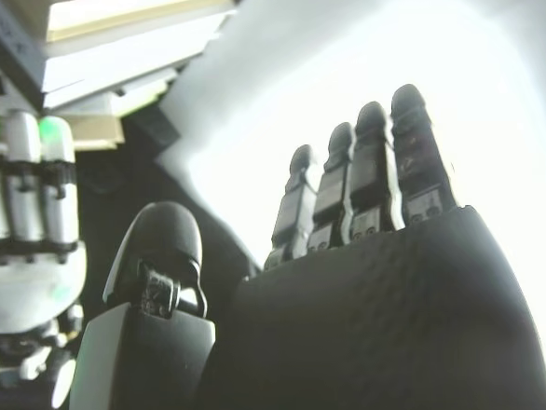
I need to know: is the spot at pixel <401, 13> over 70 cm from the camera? no
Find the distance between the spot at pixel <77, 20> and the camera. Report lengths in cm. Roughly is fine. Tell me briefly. 20 cm or so.
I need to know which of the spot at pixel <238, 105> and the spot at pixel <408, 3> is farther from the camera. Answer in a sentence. The spot at pixel <238, 105> is further.
